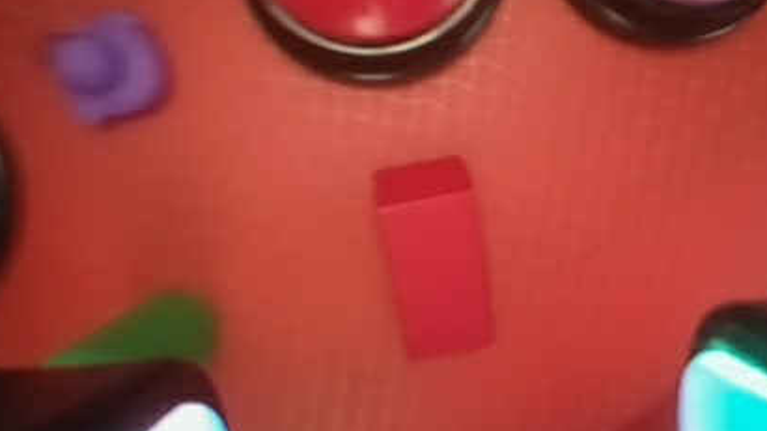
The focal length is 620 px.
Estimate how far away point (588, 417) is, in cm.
21.6
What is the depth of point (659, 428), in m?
0.212
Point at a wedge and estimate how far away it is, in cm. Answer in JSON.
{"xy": [433, 252], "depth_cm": 19.3}
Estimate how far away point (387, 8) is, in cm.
18.0
